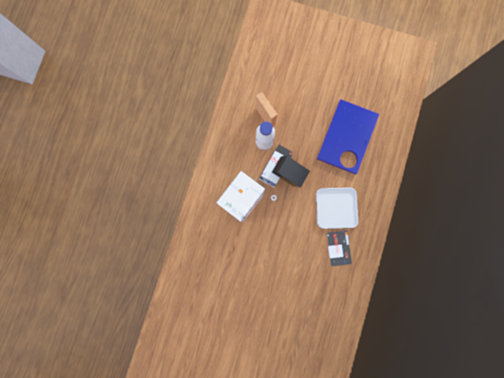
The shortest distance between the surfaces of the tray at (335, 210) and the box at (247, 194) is 14.0cm.
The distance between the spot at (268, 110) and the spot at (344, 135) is 22.0cm.
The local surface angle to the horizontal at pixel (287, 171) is 20°.
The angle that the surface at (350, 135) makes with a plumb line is 90°.
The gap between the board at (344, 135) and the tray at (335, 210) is 3.9cm.
